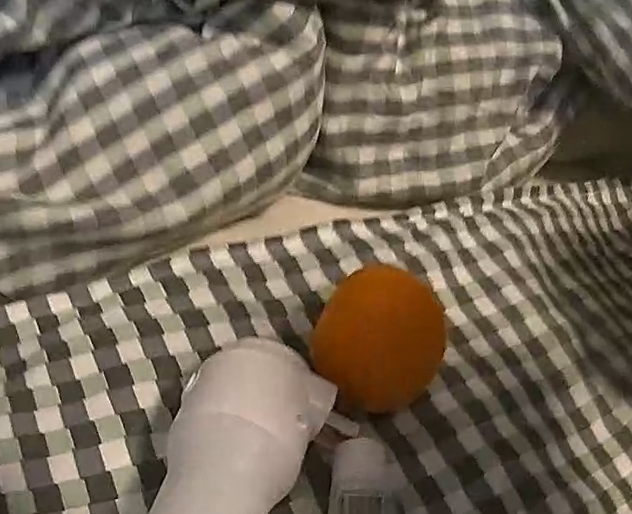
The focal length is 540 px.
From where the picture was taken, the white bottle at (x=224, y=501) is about 136 millimeters away.
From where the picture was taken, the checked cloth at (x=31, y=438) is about 163 millimeters away.
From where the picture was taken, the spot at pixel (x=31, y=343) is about 195 millimeters away.
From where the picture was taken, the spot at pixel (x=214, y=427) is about 150 millimeters away.
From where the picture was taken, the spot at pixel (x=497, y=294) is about 270 millimeters away.
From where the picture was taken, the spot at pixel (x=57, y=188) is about 211 millimeters away.
